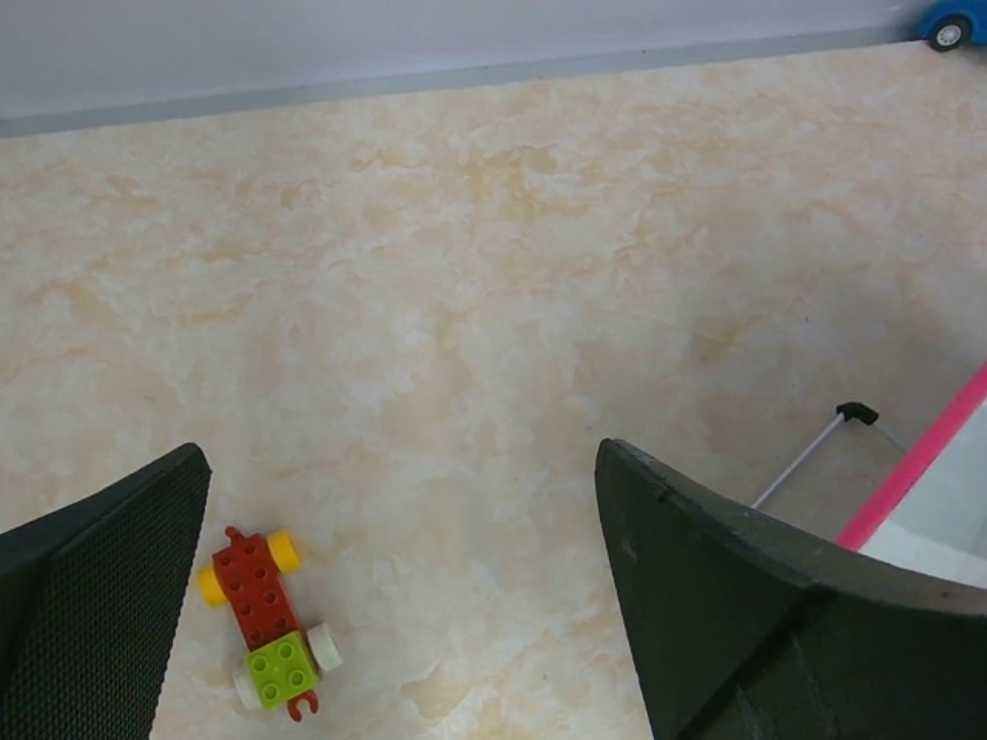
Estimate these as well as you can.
the toy at pixel <292, 655> depth along approach from the gripper tips ... 3.6 cm
the toy at pixel <292, 655> lateral offset from jaws ... left: 6.1 cm
